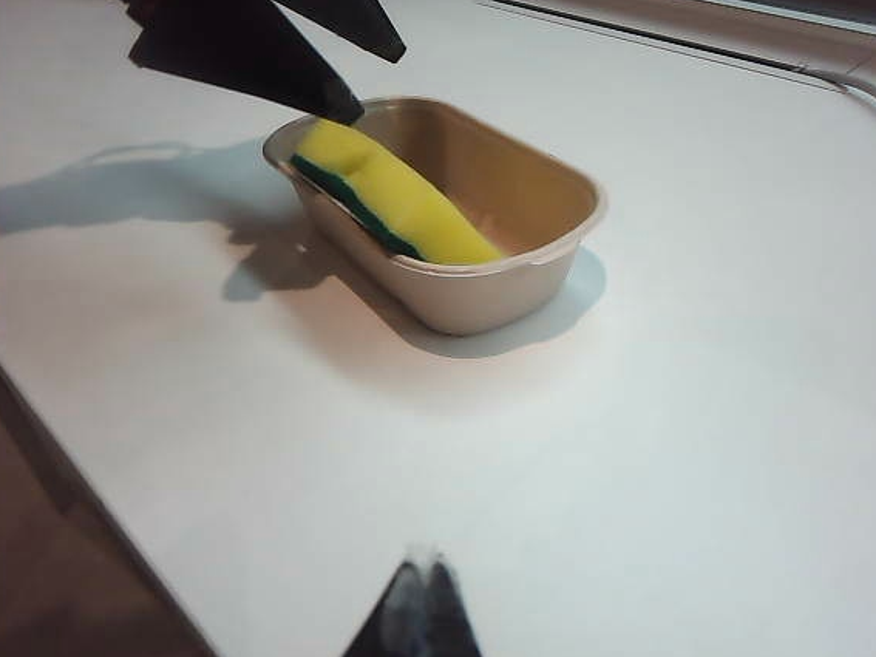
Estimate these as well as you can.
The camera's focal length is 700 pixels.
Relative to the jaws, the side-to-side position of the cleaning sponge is 3 centimeters left.
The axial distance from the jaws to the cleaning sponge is 21 centimeters.
